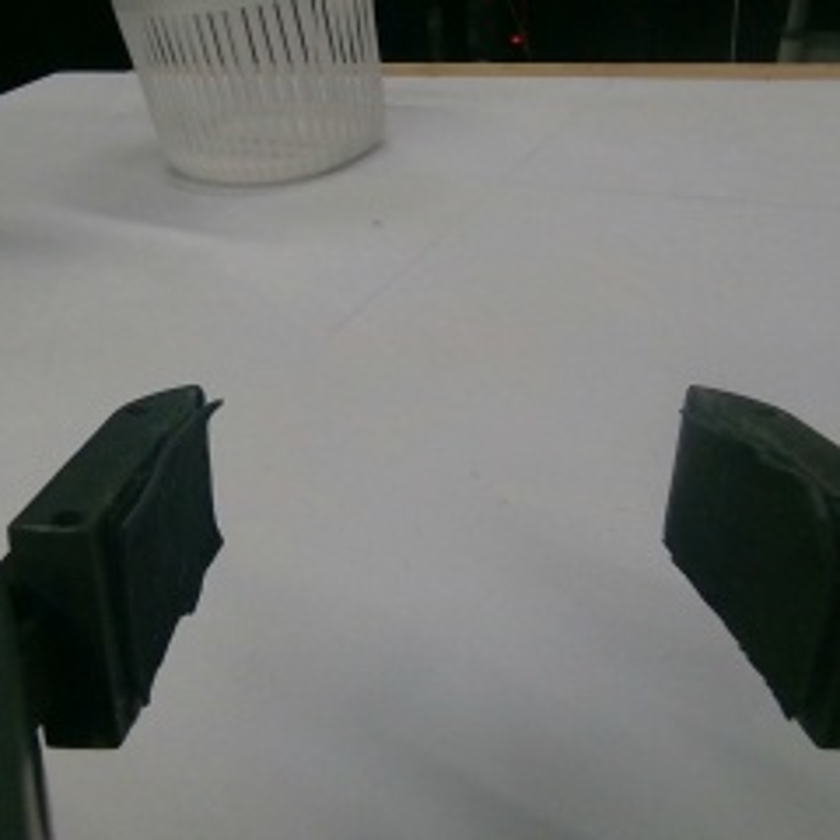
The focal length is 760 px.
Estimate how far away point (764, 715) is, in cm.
13.6
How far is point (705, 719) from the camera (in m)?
0.14
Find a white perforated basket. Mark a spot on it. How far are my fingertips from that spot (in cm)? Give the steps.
Where the fingertips would meet: pixel (440, 464), depth ≈ 11.2 cm
White perforated basket: pixel (260, 68), depth ≈ 33.3 cm
Ahead = object depth − fingertip depth = 33.3 − 11.2 = 22.1 cm
Right of the fingertips ≈ -6.1 cm
Down from the fingertips ≈ -16.1 cm
Total distance = √(ahead² + right² + down²) = √(22.1² + (-6.1)² + (-16.1)²) = 28.0 cm
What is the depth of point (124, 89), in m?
0.59
